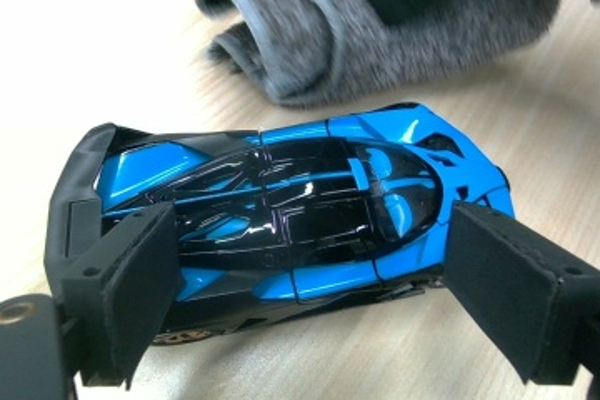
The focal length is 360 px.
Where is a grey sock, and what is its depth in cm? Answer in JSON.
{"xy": [314, 49], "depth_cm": 14.4}
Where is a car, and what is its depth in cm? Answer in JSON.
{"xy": [314, 202], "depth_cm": 10.4}
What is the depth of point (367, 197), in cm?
10.7
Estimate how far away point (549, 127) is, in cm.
16.9
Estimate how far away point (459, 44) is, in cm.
15.1
